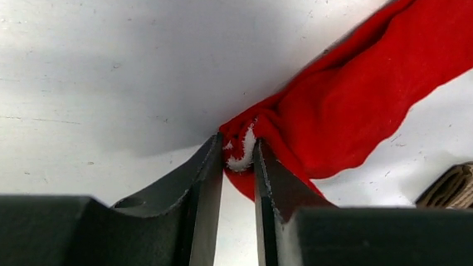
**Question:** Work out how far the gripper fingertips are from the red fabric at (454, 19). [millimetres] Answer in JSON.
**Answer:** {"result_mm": 117}

